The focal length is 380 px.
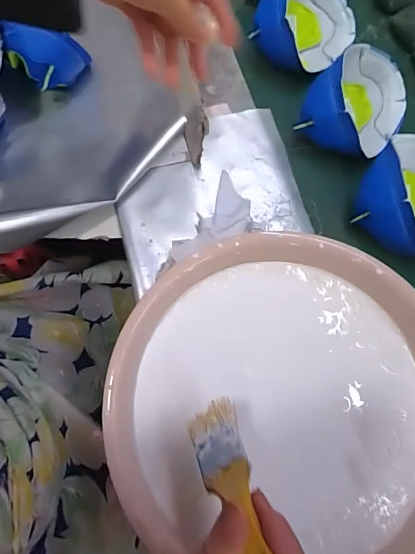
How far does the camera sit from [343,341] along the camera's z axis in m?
0.382

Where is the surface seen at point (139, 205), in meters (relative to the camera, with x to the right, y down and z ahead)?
(-0.092, -0.098, 0.513)

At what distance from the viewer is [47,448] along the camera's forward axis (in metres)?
0.400

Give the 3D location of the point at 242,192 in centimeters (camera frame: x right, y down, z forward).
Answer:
(4.9, -11.9, 53.0)

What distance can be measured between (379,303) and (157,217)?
0.294 meters

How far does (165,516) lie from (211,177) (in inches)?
16.12

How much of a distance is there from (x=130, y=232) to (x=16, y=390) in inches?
8.90

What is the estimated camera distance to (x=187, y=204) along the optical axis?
51.9 cm

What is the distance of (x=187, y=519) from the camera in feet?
0.968

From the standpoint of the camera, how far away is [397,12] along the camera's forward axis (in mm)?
668

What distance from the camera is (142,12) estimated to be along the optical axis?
1.067 ft

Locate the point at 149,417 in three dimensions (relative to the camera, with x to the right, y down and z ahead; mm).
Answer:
(-56, 135, 370)

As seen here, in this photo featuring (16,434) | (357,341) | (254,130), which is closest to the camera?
(16,434)

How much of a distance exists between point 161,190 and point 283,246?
0.721 feet

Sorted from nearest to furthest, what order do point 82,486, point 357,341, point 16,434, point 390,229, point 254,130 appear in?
point 16,434 < point 357,341 < point 82,486 < point 390,229 < point 254,130

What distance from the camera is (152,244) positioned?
498 millimetres

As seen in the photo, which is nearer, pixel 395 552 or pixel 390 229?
pixel 395 552

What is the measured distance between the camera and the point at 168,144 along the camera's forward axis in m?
0.544

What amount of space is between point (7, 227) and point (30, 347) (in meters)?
0.147

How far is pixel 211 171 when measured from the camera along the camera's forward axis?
0.541 metres

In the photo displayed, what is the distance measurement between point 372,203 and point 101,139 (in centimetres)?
38.7

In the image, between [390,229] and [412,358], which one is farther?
[390,229]

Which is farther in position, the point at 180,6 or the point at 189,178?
the point at 189,178
